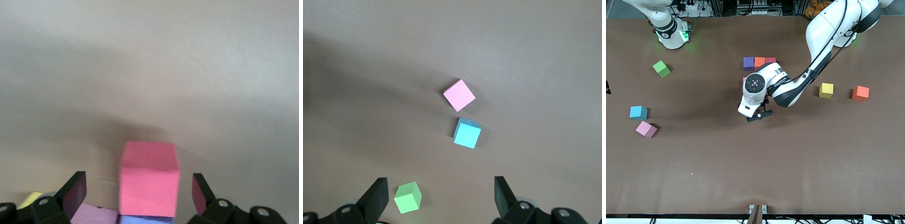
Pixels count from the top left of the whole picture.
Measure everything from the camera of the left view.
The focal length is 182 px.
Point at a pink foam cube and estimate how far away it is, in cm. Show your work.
Position in the image: (149, 185)
Edges: (120, 177), (179, 180)
Size in pixels = √((179 − 120)² + (180 − 177)²) = 59 px
Physical size ≈ 5.4 cm
Distance = focal length × physical size / size in pixels = 182 × 5.4 / 59 = 16.7 cm
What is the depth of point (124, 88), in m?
0.21
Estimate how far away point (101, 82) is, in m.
0.21
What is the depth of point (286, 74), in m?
0.21
